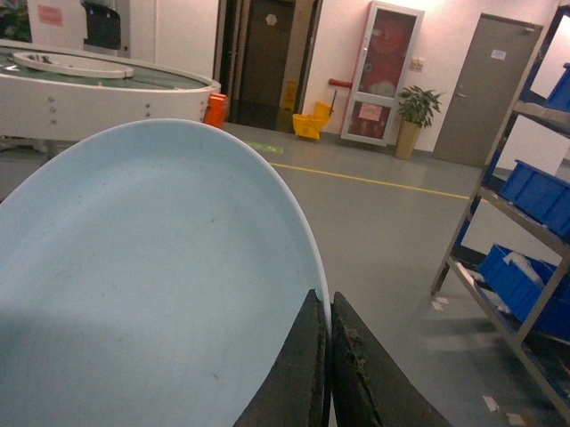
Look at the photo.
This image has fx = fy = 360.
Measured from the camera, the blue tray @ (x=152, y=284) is 13.9 cm away.
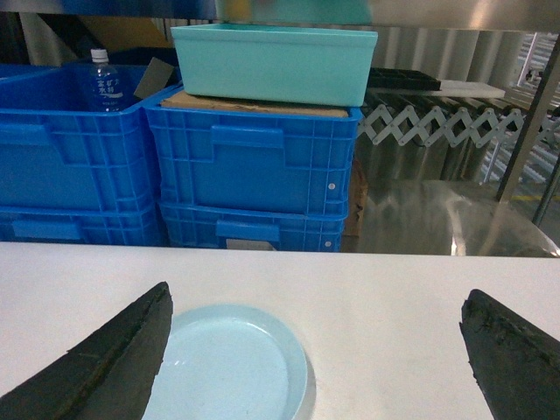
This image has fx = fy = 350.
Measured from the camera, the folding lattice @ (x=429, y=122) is 141.4 cm away.
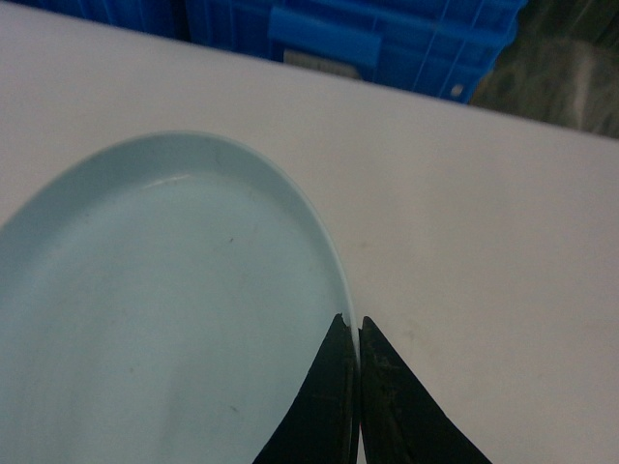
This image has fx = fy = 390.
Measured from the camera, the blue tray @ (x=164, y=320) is 13.7 cm away.
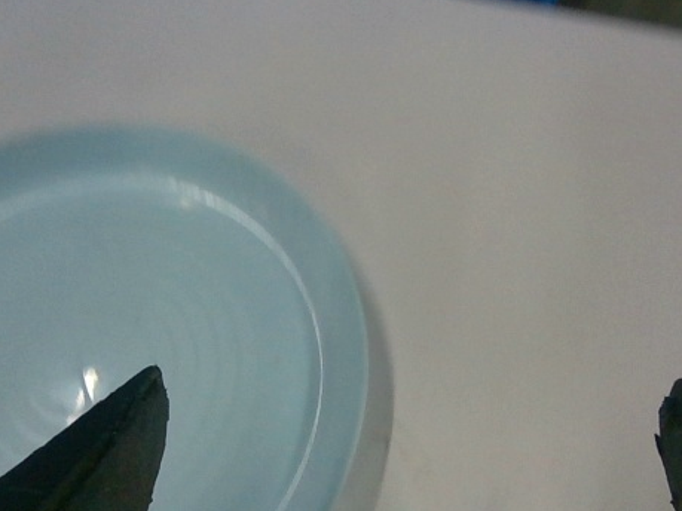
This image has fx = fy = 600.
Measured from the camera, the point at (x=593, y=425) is 19.3 cm away.
